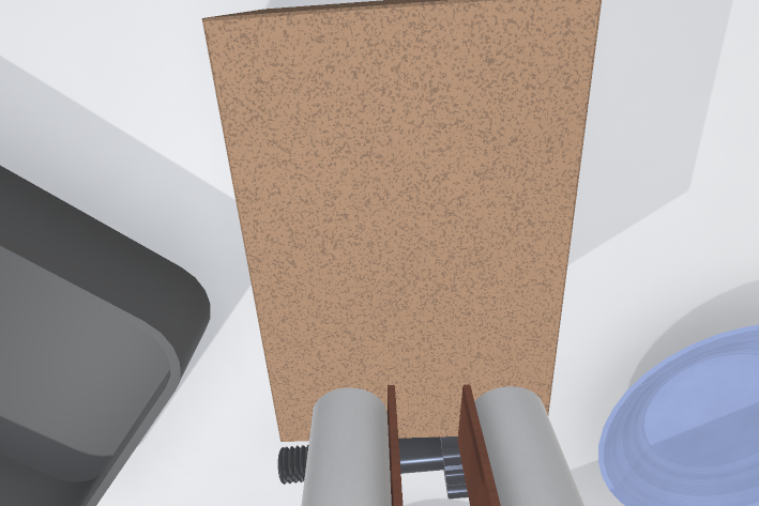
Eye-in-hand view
Q1. I need to point straight at the plate located at column 718, row 427. How much left/right, how much up/down?
A1. right 19.2 centimetres / down 15.8 centimetres

Q2. Which way is the tray located at column 26, row 343 from the fingertips, left or right, and how far?
A2. left 19.6 centimetres

Q3. If the hand keeps moving straight where it points, how far until the fingertips are level with the plate located at column 718, row 427?
A3. 14.7 centimetres

Q4. In 3D, how far are the fingertips from the box located at column 406, row 194?
A4. 7.3 centimetres

Q5. Should you shift left or right to be lined up with point column 238, row 125?
A5. left

Q6. Distance of the tray located at column 26, row 343 from the lens?
A6. 28.3 centimetres

Q7. On the wrist camera, does the arm need to shift up or down to be pointed dead at point column 238, row 125?
A7. up

Q8. How far do I need to slide sideways to line up with point column 302, row 346?
A8. left 3.3 centimetres

